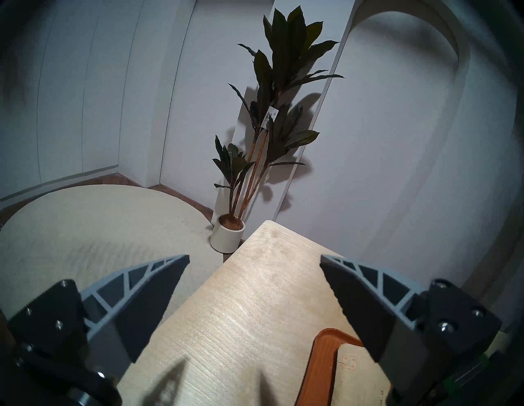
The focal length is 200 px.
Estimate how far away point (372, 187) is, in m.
1.368
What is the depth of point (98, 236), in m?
1.109
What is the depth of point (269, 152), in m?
1.220
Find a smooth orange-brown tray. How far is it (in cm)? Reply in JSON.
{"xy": [315, 392], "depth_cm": 19.9}
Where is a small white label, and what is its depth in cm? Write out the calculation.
Position in the image: (271, 113)
Opposite edges: (264, 128), (274, 108)
Apparent span = sqrt((274 - 264)**2 + (128 - 108)**2) = 22 px
True span ~ 12.1 cm
Distance = focal length * true span / apparent span = 200 * 12.1 / 22 = 110.0 cm
